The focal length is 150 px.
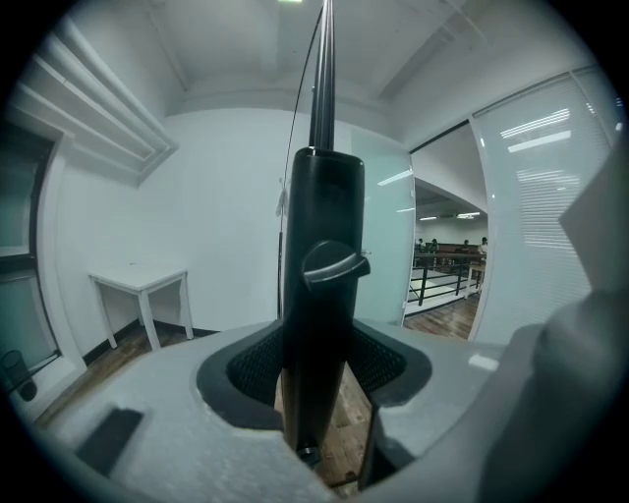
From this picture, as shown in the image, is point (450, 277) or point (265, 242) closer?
point (265, 242)

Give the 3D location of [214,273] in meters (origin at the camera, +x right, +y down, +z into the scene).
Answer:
(-0.966, 0.233, 1.263)

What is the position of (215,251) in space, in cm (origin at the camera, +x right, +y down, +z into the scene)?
(-94.0, 2.4, 125.4)

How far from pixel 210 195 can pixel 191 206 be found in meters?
0.236

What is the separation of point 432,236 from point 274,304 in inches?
130.84

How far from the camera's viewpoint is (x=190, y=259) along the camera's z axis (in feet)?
3.942

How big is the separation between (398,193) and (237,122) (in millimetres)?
1980

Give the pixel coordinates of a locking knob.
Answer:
(334, 266)

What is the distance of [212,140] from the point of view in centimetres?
115.3

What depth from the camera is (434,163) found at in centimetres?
195.3

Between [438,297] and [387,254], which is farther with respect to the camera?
[438,297]

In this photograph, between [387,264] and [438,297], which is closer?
[387,264]

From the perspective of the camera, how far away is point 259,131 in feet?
4.086

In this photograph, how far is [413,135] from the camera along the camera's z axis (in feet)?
4.922

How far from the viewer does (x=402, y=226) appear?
159.4 centimetres

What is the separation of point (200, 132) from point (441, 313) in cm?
421.5

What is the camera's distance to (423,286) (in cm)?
213.3

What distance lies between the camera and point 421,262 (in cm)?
222.9
